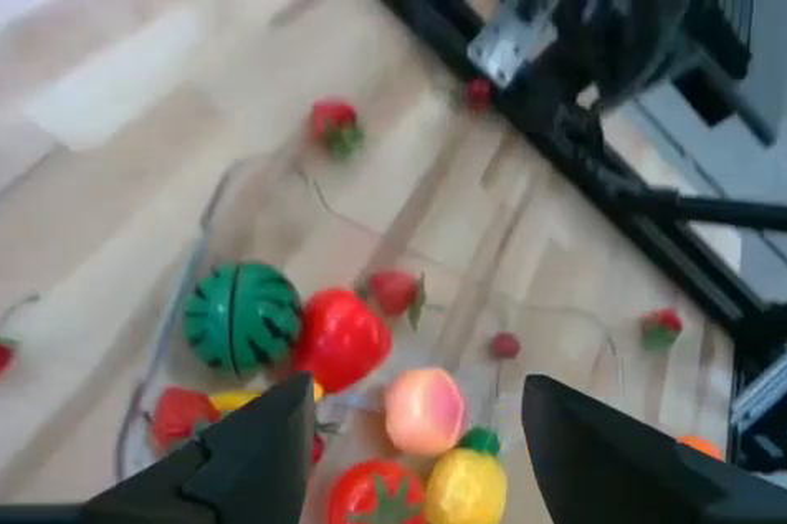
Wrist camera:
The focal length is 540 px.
1. By how much, and which way, is the yellow pineapple off to the side of the gripper, in cm? Answer in JSON. Positive means right.
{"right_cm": 4.5}
2. By how much, and which way, is the tomato off to the side of the gripper, in cm? Answer in JSON. Count right as positive.
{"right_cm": -0.7}
3. By how much, and which way, is the round striped green melon off to the side of the gripper, in cm? Answer in JSON. Use signs: + is right.
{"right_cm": -7.3}
4. By how much, and which way, is the glossy red strawberry off to the side of the gripper, in cm? Answer in JSON. Count right as positive.
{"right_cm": -2.7}
